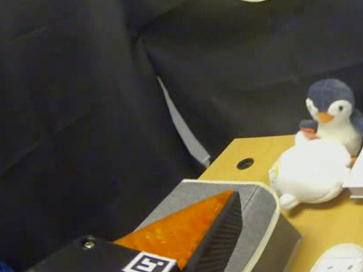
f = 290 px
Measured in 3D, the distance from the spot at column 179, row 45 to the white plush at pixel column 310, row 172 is 32in.
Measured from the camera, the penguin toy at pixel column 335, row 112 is 21in away.
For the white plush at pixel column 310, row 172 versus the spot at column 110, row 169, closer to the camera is the white plush at pixel column 310, row 172.
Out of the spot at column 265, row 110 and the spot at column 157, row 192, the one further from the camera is the spot at column 157, row 192.
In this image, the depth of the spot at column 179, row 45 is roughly 44in.
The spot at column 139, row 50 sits 50in from the camera.
